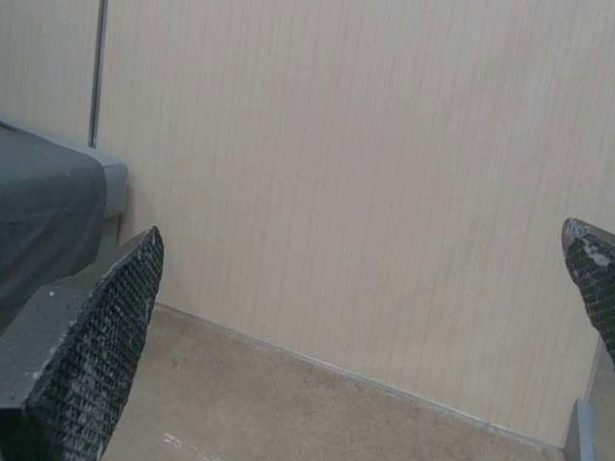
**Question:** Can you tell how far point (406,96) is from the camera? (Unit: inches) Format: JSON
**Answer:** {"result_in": 40.5}

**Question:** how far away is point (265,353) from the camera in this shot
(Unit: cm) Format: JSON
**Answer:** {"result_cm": 117.3}

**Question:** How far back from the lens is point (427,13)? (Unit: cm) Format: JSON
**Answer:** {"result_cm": 98.4}

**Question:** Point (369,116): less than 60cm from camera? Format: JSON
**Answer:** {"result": false}

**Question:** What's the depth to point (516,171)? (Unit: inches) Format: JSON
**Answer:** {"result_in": 39.0}

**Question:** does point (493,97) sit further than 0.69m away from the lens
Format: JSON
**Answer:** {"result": true}

